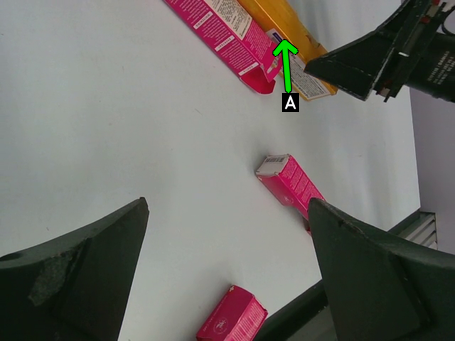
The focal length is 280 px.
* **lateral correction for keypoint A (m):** right by 0.064
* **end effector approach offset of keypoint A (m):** 0.225
